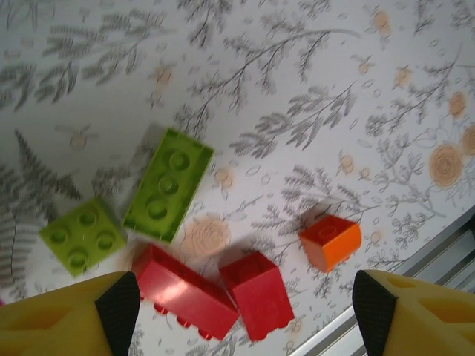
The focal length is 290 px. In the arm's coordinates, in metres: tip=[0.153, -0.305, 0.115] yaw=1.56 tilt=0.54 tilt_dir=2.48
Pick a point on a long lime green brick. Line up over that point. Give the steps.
Long lime green brick: at (168, 184)
Spot straight below the gripper: (192, 227)
Error right in the image ≈ -0.015 m
Error up in the image ≈ 0.030 m
Image right, in the arm's axes = (cos(yaw), sin(yaw)) = (cos(1.56), sin(1.56)) = (0.011, 1.000)
Image up, in the arm's axes = (-sin(yaw), cos(yaw)) = (-1.000, 0.011)
Move = error right × image right + error up × image up = -0.015 × (0.011, 1.000) + 0.030 × (-1.000, 0.011) = (-0.030, -0.015) m
Goal = tip + move = (0.153, -0.305) + (-0.030, -0.015) = (0.123, -0.320) m
Length of the move = √((-0.030)² + (-0.015)²) = 0.034 m
Lined up before moving (within 0.02 m)? 0.034 ≥ 0.02, so no
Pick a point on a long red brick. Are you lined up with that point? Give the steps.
Long red brick: at (185, 291)
Spot straight below the gripper: (192, 227)
Error right in the image ≈ -0.010 m
Error up in the image ≈ -0.029 m
Image right, in the arm's axes = (cos(yaw), sin(yaw)) = (cos(1.56), sin(1.56)) = (0.011, 1.000)
Image up, in the arm's axes = (-sin(yaw), cos(yaw)) = (-1.000, 0.011)
Move = error right × image right + error up × image up = -0.010 × (0.011, 1.000) + (-0.029) × (-1.000, 0.011) = (0.029, -0.010) m
Goal = tip + move = (0.153, -0.305) + (0.029, -0.010) = (0.182, -0.315) m
Length of the move = √(0.029² + (-0.010)²) = 0.031 m
Lined up (within 0.02 m)? 0.031 ≥ 0.02, so no
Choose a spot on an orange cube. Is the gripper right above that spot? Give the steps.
Orange cube: at (331, 241)
Spot straight below the gripper: (192, 227)
Error right in the image ≈ 0.084 m
Error up in the image ≈ -0.010 m
Image right, in the arm's axes = (cos(yaw), sin(yaw)) = (cos(1.56), sin(1.56)) = (0.011, 1.000)
Image up, in the arm's axes = (-sin(yaw), cos(yaw)) = (-1.000, 0.011)
Move = error right × image right + error up × image up = 0.084 × (0.011, 1.000) + (-0.010) × (-1.000, 0.011) = (0.011, 0.084) m
Goal = tip + move = (0.153, -0.305) + (0.011, 0.084) = (0.164, -0.221) m
Length of the move = √(0.011² + 0.084²) = 0.085 m
Lined up (within 0.02 m)? 0.085 ≥ 0.02, so no
